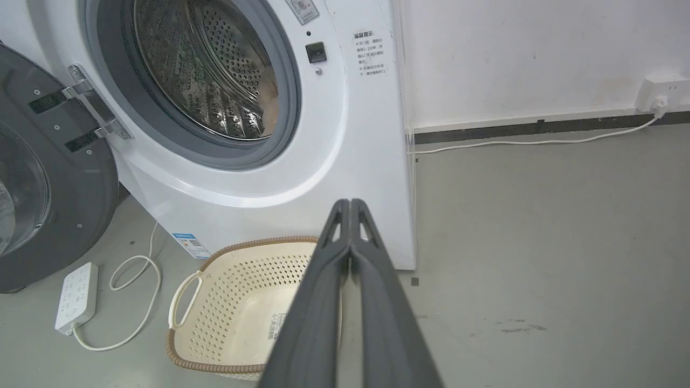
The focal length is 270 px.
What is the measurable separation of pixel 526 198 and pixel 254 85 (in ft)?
2.516

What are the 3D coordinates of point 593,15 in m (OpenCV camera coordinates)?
(0.622, -0.433, 0.612)

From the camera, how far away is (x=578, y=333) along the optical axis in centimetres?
43.8

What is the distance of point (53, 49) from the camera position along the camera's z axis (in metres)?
0.387

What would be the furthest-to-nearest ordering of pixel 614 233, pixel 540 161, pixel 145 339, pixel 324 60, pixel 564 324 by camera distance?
1. pixel 540 161
2. pixel 145 339
3. pixel 614 233
4. pixel 564 324
5. pixel 324 60

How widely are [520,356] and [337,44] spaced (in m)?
0.566

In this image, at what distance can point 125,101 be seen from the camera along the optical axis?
1.432 ft

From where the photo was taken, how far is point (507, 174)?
75.2cm

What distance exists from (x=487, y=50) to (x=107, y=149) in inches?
36.31

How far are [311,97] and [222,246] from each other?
0.471 m

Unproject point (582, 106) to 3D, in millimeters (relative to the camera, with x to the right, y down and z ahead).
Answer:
(713, -249, 755)

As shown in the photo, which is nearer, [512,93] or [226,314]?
[226,314]

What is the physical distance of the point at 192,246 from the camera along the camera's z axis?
697 millimetres

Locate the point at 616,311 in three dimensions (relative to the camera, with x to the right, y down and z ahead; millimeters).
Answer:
(492, 217, 445)

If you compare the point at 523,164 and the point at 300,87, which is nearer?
the point at 300,87

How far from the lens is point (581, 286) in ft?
1.615

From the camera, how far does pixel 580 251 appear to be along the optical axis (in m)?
0.540

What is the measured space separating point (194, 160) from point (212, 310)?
0.313 metres

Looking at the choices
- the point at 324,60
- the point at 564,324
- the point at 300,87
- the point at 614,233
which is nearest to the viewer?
the point at 324,60

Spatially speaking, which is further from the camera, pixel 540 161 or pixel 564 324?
pixel 540 161

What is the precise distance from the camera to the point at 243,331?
57.8 centimetres

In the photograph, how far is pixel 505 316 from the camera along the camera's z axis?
19.25 inches

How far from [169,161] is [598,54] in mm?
1073
